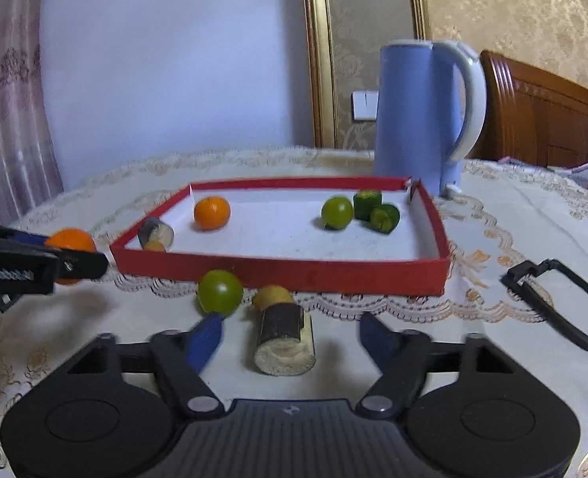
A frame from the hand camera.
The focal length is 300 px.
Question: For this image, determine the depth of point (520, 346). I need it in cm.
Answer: Approximately 15.4 centimeters

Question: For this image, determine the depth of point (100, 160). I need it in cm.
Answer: Approximately 108.7 centimeters

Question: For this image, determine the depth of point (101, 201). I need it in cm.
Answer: Approximately 51.7 centimeters

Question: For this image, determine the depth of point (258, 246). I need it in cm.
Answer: Approximately 30.2 centimeters

